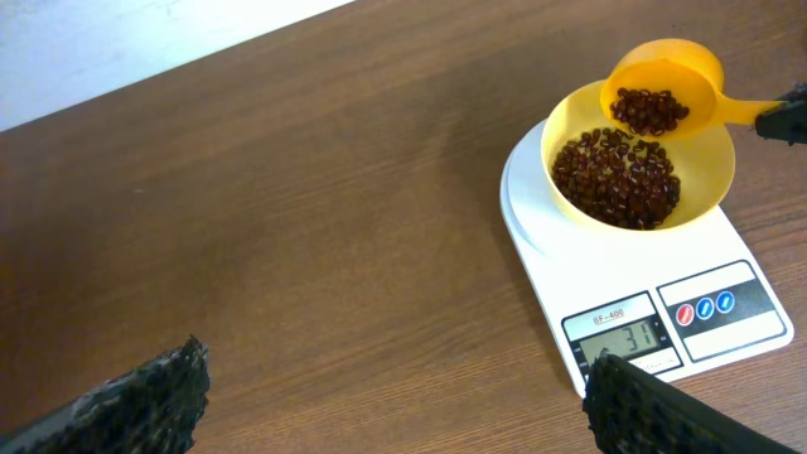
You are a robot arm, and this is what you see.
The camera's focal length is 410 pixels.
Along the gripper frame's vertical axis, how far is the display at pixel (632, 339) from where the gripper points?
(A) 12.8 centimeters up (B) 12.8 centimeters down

(B)

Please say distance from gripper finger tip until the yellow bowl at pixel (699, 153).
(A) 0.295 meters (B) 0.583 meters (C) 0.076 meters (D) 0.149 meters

(A)

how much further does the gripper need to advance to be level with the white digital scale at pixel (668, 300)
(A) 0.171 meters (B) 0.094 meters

(A)

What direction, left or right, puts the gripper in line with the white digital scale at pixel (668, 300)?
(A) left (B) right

(B)

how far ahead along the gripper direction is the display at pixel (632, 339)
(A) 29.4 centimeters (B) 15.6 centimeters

(B)

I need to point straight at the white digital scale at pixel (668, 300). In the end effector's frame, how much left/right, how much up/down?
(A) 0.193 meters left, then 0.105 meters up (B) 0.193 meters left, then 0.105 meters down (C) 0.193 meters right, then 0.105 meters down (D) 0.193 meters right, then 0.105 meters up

(C)

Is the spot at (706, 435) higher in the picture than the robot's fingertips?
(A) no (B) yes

(A)

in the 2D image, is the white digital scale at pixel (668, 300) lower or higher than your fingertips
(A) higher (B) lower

(A)

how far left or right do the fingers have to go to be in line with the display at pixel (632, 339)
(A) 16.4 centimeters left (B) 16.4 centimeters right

(B)

